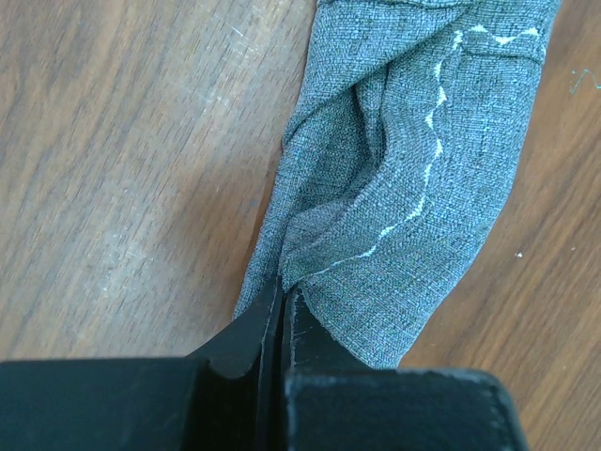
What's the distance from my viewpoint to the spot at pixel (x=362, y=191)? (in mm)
126 mm.

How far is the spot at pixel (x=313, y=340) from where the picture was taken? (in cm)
8.6 cm.

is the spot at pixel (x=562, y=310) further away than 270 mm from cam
No.

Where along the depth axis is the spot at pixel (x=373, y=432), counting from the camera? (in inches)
1.2 in.

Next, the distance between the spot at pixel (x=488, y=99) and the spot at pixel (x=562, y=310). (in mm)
125 mm.

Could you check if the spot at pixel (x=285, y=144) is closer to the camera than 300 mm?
Yes.

